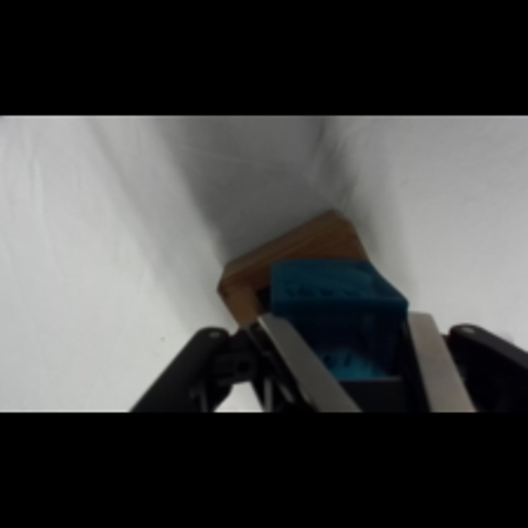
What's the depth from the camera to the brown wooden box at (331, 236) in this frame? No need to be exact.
156 millimetres or so.

